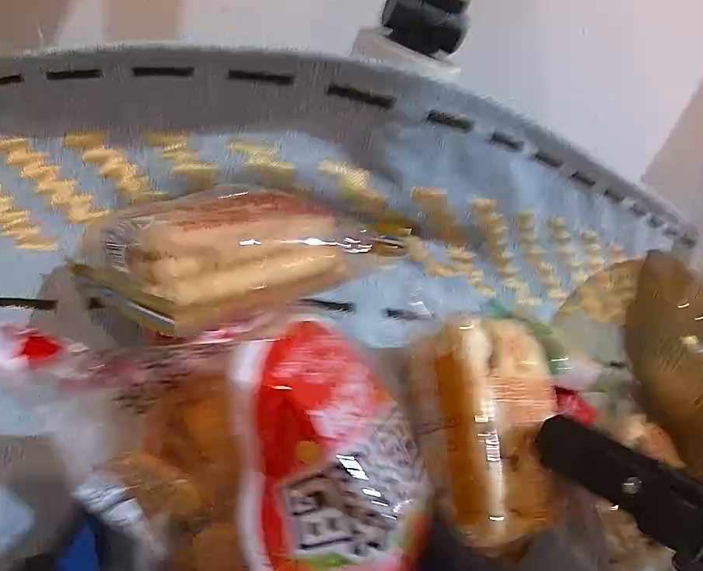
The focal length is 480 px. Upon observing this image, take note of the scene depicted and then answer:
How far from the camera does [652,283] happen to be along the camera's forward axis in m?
0.26

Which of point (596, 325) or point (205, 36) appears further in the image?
point (596, 325)

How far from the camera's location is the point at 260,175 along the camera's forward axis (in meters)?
0.19

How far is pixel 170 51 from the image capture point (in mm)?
165

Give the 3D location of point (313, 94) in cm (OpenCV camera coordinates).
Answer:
(-1.2, -7.8, 18.2)

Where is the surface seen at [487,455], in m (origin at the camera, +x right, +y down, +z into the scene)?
(0.044, 0.049, 0.136)

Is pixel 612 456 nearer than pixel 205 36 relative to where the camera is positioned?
Yes

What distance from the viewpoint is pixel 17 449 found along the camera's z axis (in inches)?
4.38

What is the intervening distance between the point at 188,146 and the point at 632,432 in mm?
242

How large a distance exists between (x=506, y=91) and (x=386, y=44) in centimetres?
14.6

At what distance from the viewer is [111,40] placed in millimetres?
211

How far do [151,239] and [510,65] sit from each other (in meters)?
0.26

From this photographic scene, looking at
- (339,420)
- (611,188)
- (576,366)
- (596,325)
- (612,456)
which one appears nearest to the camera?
(339,420)

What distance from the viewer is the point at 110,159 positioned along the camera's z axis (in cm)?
19.2

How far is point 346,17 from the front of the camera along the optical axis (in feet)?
0.78

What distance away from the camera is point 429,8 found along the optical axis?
0.17m

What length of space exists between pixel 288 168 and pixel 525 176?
0.12 meters

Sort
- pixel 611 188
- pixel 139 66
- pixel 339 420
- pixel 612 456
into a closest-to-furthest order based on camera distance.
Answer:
pixel 339 420 → pixel 612 456 → pixel 139 66 → pixel 611 188

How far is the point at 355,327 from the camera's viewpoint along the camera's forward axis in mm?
185

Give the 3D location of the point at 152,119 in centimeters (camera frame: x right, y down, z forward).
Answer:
(-8.1, -7.6, 18.6)

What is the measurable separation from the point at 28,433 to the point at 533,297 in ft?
0.91

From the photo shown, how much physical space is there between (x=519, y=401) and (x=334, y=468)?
0.278ft

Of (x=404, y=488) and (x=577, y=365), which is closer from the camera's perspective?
(x=404, y=488)
